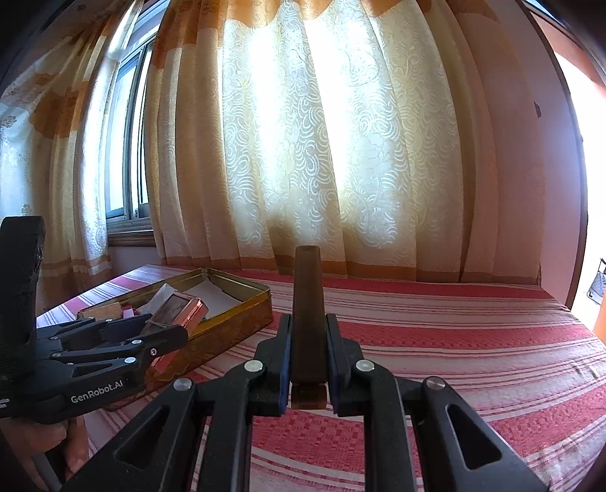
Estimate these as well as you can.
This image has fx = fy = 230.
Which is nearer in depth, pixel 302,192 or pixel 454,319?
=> Pixel 454,319
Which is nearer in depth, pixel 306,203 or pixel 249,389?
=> Pixel 249,389
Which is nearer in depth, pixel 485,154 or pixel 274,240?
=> Pixel 485,154
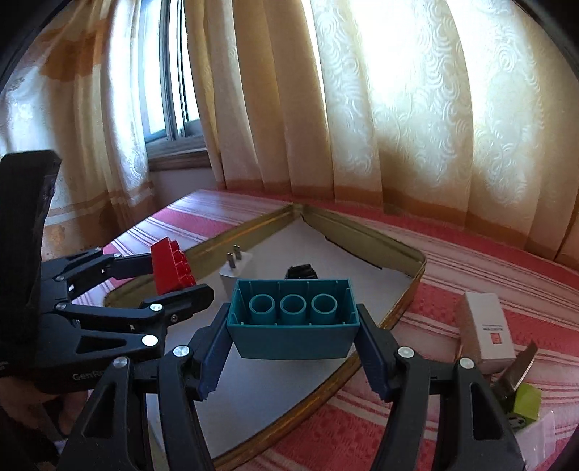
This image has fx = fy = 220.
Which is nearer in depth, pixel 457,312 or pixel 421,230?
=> Pixel 457,312
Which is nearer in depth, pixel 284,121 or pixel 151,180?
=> Pixel 284,121
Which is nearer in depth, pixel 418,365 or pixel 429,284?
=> Pixel 418,365
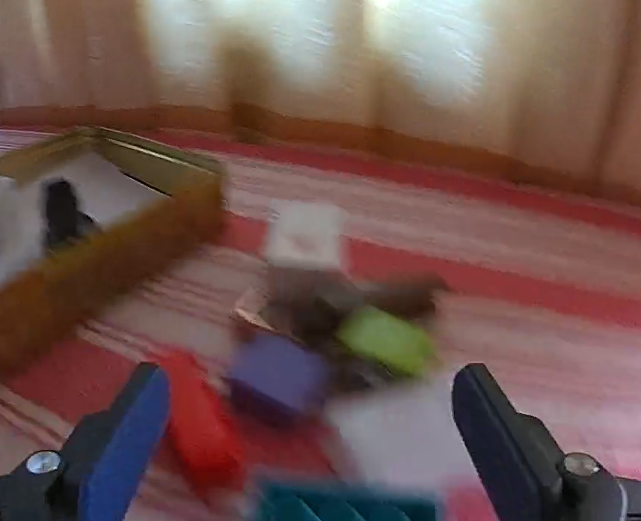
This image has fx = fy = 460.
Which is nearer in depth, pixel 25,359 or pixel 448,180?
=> Pixel 25,359
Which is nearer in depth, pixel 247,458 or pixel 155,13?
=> Pixel 247,458
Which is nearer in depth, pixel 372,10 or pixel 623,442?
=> Pixel 623,442
